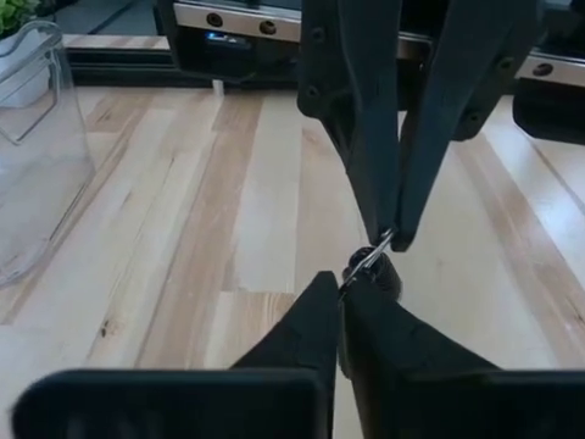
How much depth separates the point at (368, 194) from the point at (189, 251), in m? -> around 0.149 m
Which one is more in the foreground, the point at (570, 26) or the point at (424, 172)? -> the point at (424, 172)
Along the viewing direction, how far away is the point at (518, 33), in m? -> around 0.122 m
